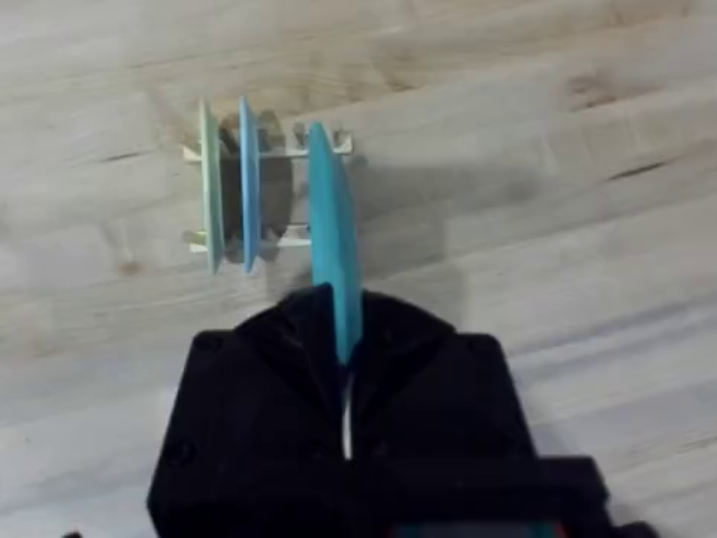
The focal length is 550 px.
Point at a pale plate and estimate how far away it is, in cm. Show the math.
Pixel: (209, 180)
Edge pixels: (208, 105), (215, 272)
Apparent span = √((215 - 208)² + (272 - 105)²) = 167 px
Actual span ≈ 10.0 cm
Distance from the camera = focal length · actual span / apparent span = 550 · 10.0 / 167 = 32.9 cm
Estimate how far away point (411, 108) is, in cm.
42.8
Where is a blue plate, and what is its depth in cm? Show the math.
Pixel: (247, 180)
Edge pixels: (248, 105), (253, 263)
Apparent span = √((253 - 248)² + (263 - 105)²) = 158 px
Actual span ≈ 9.5 cm
Distance from the camera = focal length · actual span / apparent span = 550 · 9.5 / 158 = 33.1 cm
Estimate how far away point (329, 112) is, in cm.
42.5
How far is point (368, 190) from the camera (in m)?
0.430
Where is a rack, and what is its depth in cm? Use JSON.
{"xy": [290, 186], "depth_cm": 42.4}
